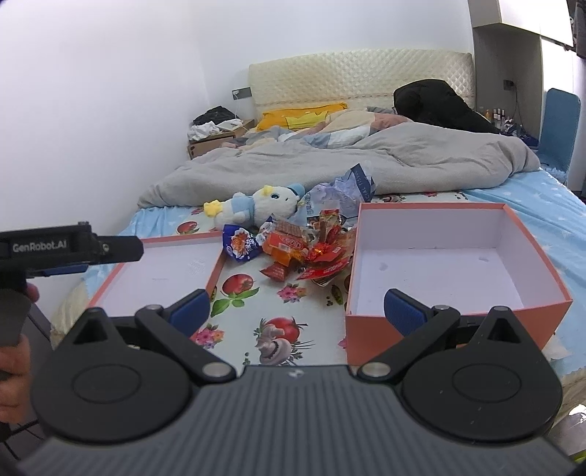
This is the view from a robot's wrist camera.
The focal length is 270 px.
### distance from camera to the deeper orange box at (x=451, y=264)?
Maybe 50.4 centimeters.

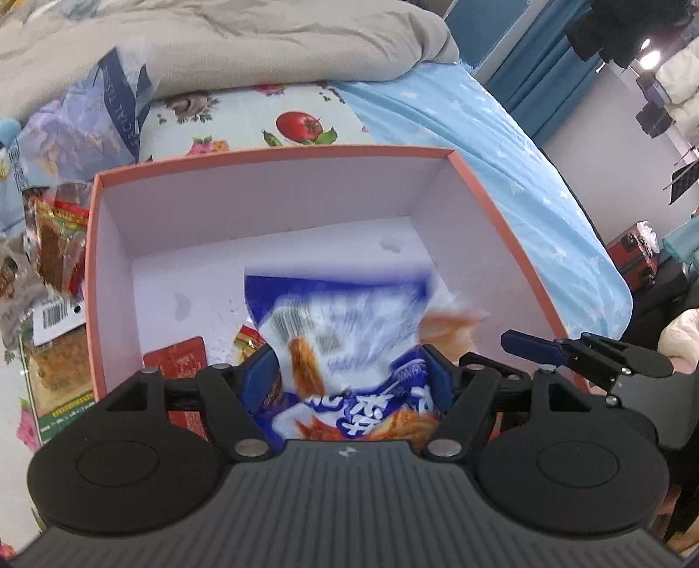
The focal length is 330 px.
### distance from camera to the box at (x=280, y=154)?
Maybe 24.2 centimeters.

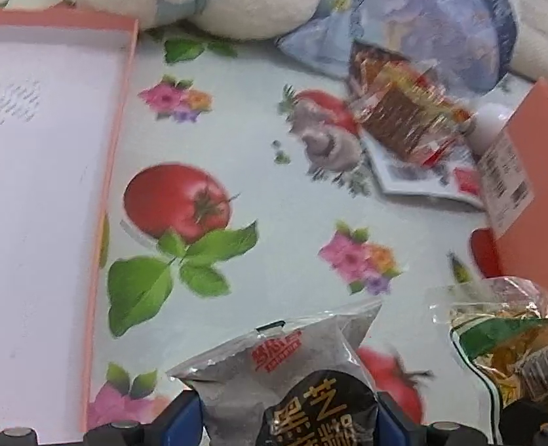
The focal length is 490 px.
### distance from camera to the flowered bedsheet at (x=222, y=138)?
Maybe 35.9 centimeters.

